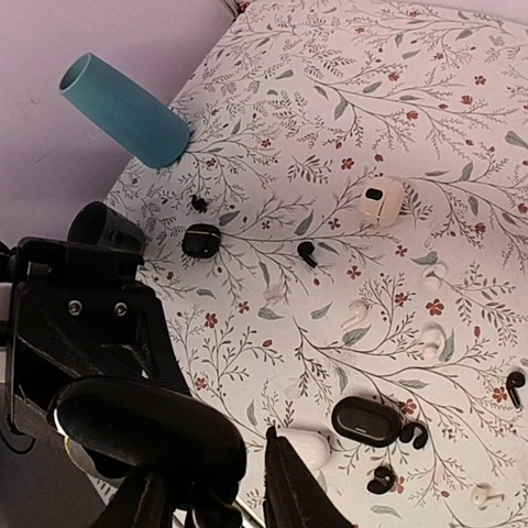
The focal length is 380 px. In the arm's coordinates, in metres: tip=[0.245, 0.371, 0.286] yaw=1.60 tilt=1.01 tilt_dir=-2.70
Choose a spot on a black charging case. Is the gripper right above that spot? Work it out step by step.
Black charging case: at (362, 420)
Spot straight below the gripper: (216, 453)
Offset right in the picture ~ -0.013 m, ignoring height (the point only appears right of the landing spot because of the viewpoint)
Offset up in the picture ~ 0.005 m
Picture right, in the arm's axes = (cos(yaw), sin(yaw)) = (cos(1.60), sin(1.60)) = (-0.029, 1.000)
Picture up, in the arm's axes = (-sin(yaw), cos(yaw)) = (-1.000, -0.029)
Move = offset right * picture right + offset up * picture up = -0.013 * (-0.029, 1.000) + 0.005 * (-1.000, -0.029) = (-0.005, -0.013) m
New position = tip + move = (0.245, 0.371) + (-0.005, -0.013) = (0.240, 0.358) m
Distance to move = sqrt((-0.005)**2 + (-0.013)**2) = 0.014 m
Lined up (within 0.02 m)? 0.014 < 0.02, so yes
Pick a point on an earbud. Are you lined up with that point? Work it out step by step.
Earbud: at (384, 477)
Spot straight below the gripper: (216, 453)
Offset right in the picture ~ 0.000 m
Offset up in the picture ~ -0.052 m
Picture right, in the arm's axes = (cos(yaw), sin(yaw)) = (cos(1.60), sin(1.60)) = (-0.029, 1.000)
Picture up, in the arm's axes = (-sin(yaw), cos(yaw)) = (-1.000, -0.029)
Move = offset right * picture right + offset up * picture up = 0.000 * (-0.029, 1.000) + (-0.052) * (-1.000, -0.029) = (0.052, 0.002) m
New position = tip + move = (0.245, 0.371) + (0.052, 0.002) = (0.297, 0.373) m
Distance to move = sqrt(0.052**2 + 0.002**2) = 0.052 m
Lined up (within 0.02 m)? 0.052 >= 0.02, so no
